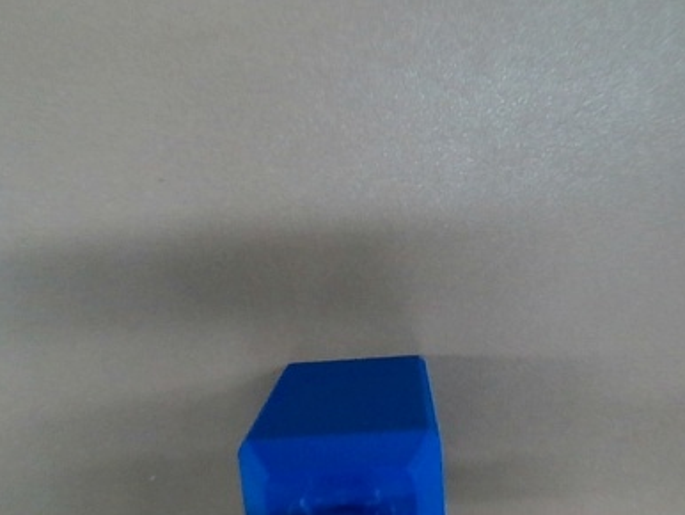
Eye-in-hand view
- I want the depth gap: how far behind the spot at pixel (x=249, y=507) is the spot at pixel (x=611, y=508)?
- The spot at pixel (x=611, y=508) is farther by 65 millimetres.
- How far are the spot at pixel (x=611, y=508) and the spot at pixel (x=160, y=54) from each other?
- Somewhere around 202 millimetres.
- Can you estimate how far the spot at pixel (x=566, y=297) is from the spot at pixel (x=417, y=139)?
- Close to 67 millimetres.
